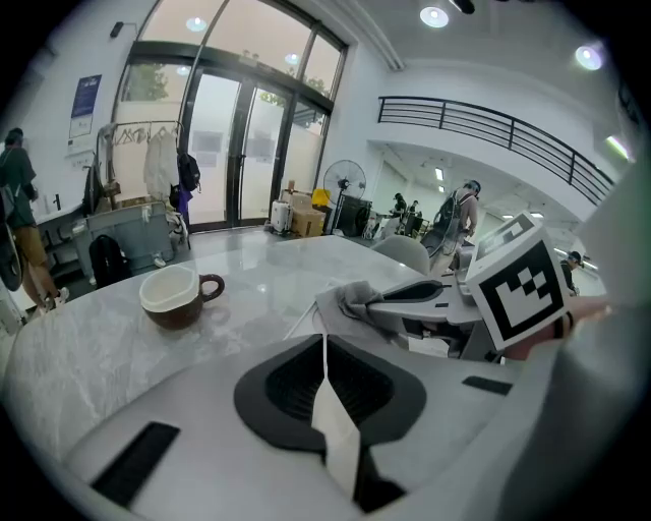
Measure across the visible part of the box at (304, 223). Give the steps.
Physical size ≈ 54.6 cm
Opposite edges: (292, 223), (323, 223)
Size in the image = 323 - 292 = 31 px
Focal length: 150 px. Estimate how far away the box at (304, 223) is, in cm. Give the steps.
Depth = focal length * physical size / size in the image = 150 * 54.6 / 31 = 264.2 cm
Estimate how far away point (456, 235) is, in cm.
155.2
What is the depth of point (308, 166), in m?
2.843
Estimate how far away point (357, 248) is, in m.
0.644
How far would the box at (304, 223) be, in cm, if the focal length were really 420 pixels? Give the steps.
Depth = focal length * physical size / size in the image = 420 * 54.6 / 31 = 739.7 cm
